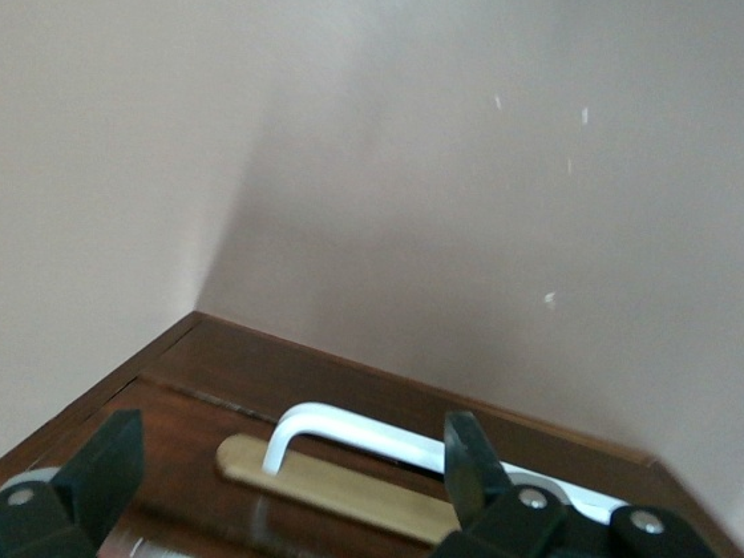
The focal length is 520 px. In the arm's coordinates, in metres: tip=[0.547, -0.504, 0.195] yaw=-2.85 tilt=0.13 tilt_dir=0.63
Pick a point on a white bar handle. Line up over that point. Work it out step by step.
White bar handle: at (355, 431)
Spot straight below the gripper: (348, 294)
Offset right in the image ≈ 0.016 m
Offset up in the image ≈ -0.022 m
Image right, in the arm's axes = (cos(yaw), sin(yaw)) = (cos(-2.85), sin(-2.85)) = (-0.958, -0.287)
Image up, in the arm's axes = (-sin(yaw), cos(yaw)) = (0.287, -0.958)
Move = offset right × image right + offset up × image up = 0.016 × (-0.958, -0.287) + (-0.022) × (0.287, -0.958) = (-0.022, 0.016) m
New position = tip + move = (0.547, -0.504) + (-0.022, 0.016) = (0.525, -0.488) m
Length of the move = √((-0.022)² + 0.016²) = 0.027 m
Lined up to begin with (within 0.02 m)? 0.027 ≥ 0.02, so no
